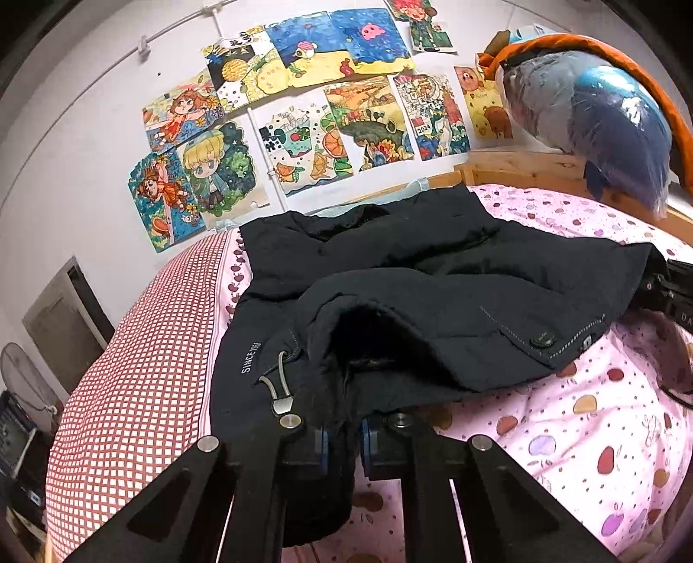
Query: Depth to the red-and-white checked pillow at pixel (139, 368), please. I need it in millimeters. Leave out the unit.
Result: 251
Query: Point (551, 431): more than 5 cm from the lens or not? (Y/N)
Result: Y.
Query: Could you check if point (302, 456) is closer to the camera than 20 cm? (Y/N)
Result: Y.
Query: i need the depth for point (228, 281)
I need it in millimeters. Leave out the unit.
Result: 437
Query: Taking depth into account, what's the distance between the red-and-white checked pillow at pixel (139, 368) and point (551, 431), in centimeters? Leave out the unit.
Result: 41.0
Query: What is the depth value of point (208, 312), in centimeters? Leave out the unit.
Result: 36.8
